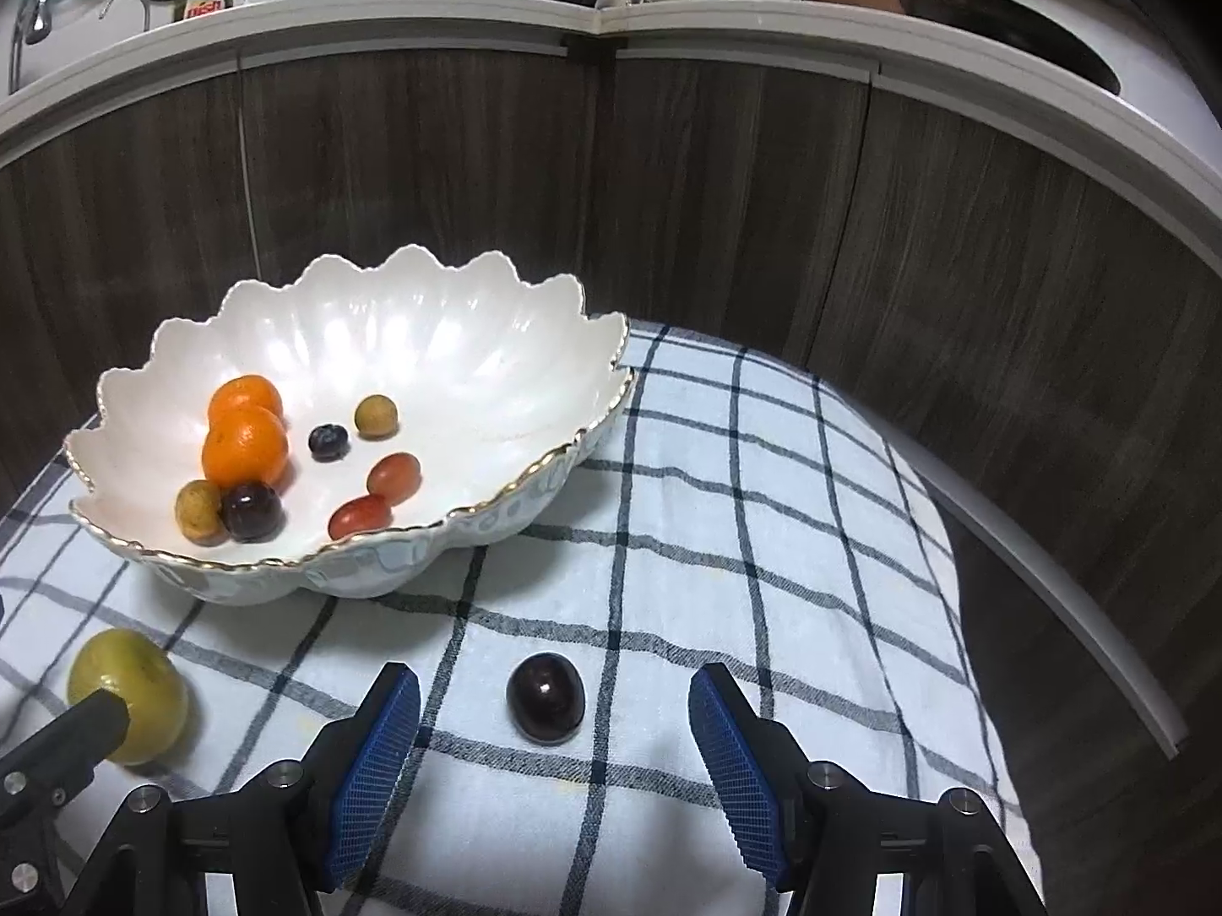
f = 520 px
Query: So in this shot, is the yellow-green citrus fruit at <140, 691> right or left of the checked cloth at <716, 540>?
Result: Left
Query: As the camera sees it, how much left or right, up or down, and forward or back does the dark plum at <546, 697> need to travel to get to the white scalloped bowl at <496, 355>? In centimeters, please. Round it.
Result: Left: 3 centimeters; up: 16 centimeters; forward: 15 centimeters
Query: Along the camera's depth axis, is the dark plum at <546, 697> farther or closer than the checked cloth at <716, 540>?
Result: Closer
